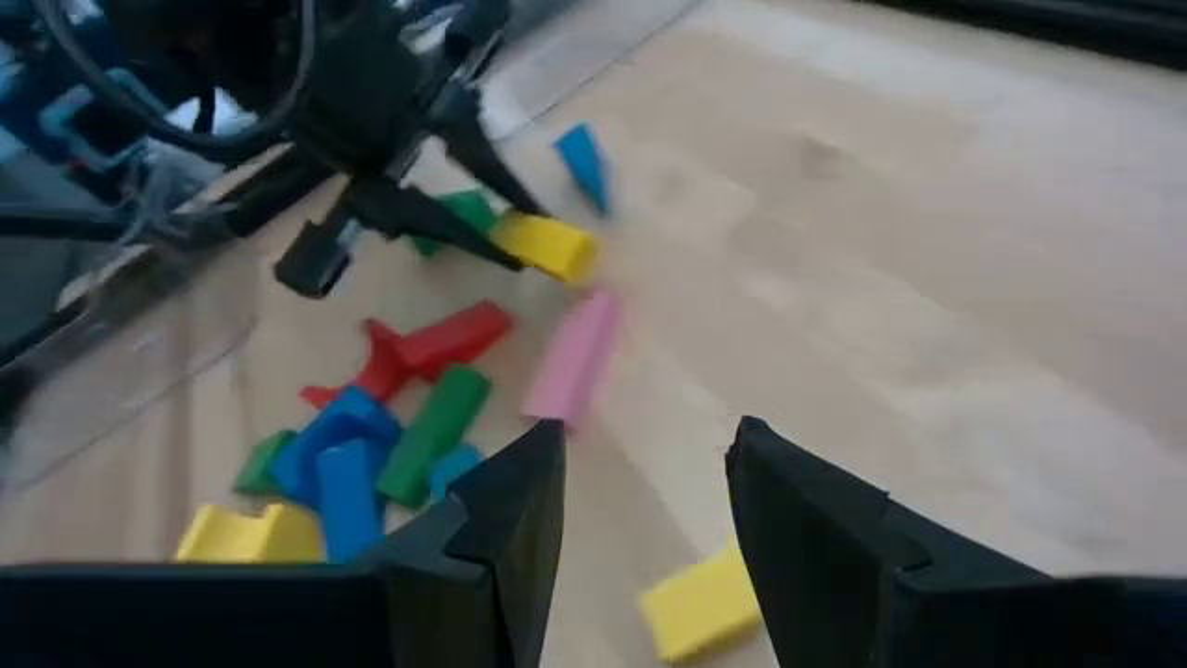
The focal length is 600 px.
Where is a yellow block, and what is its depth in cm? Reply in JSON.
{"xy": [229, 537], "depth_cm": 30.7}
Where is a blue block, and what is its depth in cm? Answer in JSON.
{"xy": [579, 149], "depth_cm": 37.3}
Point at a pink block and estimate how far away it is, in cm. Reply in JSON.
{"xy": [583, 340], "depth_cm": 30.0}
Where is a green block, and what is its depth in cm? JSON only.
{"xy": [434, 433], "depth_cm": 29.8}
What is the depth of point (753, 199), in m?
0.325
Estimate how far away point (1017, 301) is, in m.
0.234
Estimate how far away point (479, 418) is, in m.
0.311
